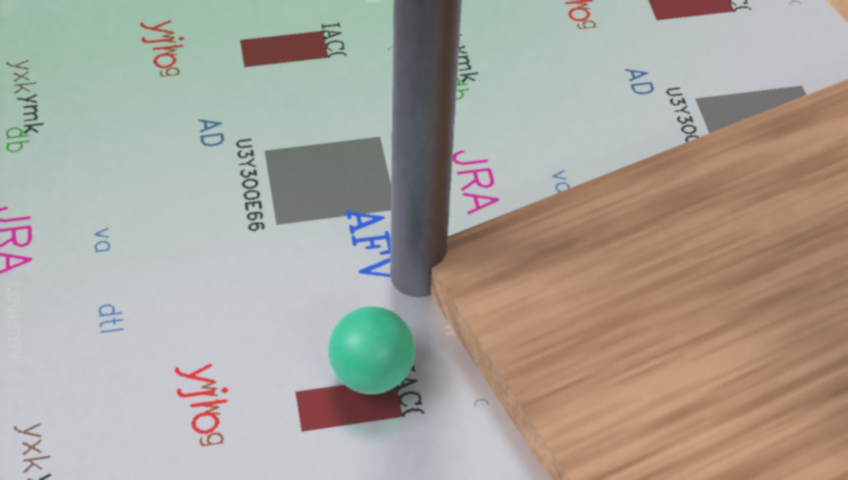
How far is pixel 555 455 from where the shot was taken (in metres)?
0.481

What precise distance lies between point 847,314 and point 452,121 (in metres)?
0.158

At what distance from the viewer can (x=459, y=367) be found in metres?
0.521

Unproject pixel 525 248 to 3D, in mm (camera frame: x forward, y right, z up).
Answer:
(534, 36, -3)

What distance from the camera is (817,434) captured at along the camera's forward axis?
48.9 centimetres

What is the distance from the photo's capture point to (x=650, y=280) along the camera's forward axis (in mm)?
526

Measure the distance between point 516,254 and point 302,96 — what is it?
123 mm

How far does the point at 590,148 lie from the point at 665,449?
146 millimetres

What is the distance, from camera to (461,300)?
51.9 cm

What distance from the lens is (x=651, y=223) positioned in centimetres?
54.2

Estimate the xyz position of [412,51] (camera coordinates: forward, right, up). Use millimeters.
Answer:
(444, -3, 56)

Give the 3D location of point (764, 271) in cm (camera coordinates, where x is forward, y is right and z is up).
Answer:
(53.0, 12.0, -1.1)

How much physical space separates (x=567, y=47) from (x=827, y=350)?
0.179m

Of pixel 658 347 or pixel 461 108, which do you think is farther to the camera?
pixel 461 108

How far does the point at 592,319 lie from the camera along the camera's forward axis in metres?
0.515

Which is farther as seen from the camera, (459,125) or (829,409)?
(459,125)

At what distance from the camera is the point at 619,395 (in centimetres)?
49.6

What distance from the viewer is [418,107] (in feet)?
1.515

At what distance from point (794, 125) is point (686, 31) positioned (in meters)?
0.077
